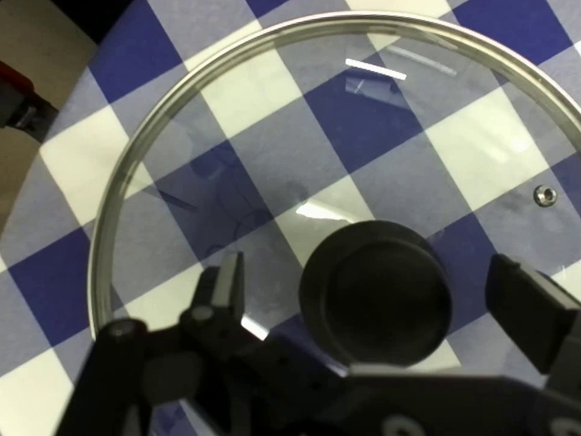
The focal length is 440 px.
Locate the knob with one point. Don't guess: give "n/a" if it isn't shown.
(382, 297)
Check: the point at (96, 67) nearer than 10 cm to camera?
No.
